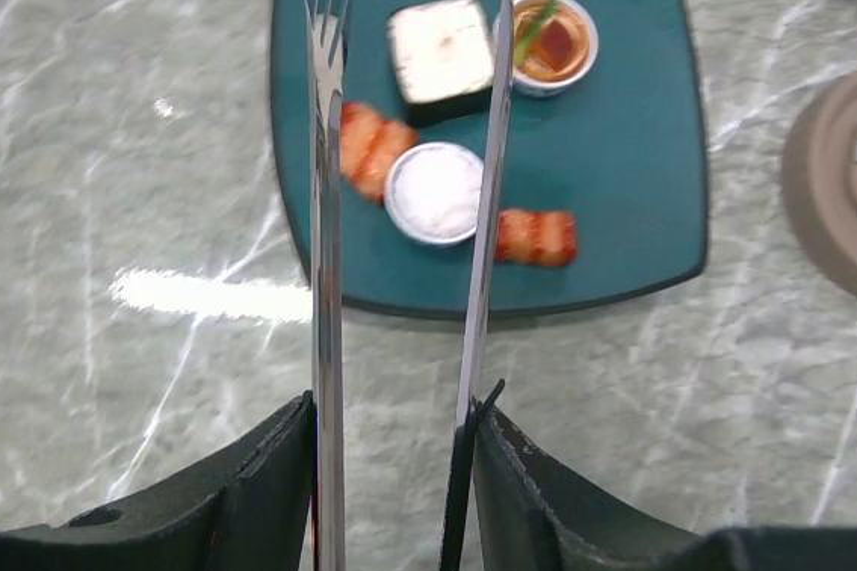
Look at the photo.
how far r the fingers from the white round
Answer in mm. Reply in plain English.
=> About 112 mm.
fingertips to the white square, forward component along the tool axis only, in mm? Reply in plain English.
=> Around 161 mm forward.
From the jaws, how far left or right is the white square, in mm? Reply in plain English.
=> Something like 12 mm to the right.
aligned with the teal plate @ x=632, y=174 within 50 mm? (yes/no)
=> no
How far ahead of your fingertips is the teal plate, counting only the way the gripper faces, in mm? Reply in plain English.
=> Still 142 mm.
